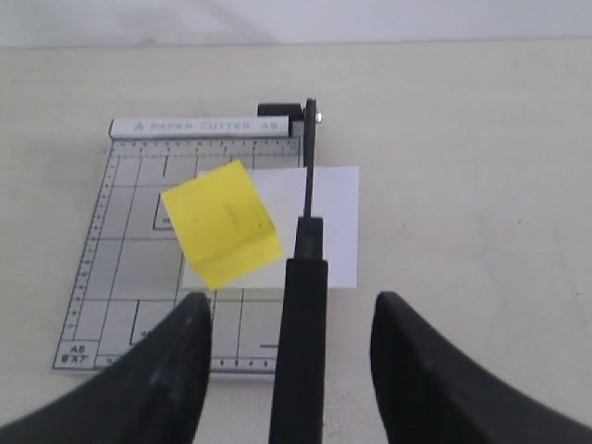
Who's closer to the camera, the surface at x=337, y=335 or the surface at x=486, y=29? the surface at x=337, y=335
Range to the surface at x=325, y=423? 324 mm
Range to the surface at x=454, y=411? 68 mm
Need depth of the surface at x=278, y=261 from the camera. 347 mm
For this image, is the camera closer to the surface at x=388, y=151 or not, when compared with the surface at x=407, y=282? no
